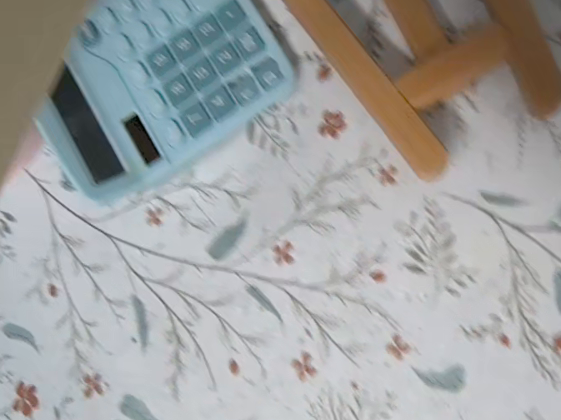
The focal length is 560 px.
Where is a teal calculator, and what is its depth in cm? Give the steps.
Pixel: (179, 62)
Opposite edges: (49, 145), (257, 11)
Size in the image = √((257 − 49)² + (145 − 11)²) = 247 px
Physical size ≈ 14.6 cm
Distance = focal length × physical size / size in the image = 560 × 14.6 / 247 = 33.1 cm
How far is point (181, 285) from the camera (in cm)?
34.4
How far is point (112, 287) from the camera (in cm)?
35.3
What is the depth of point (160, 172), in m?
0.331
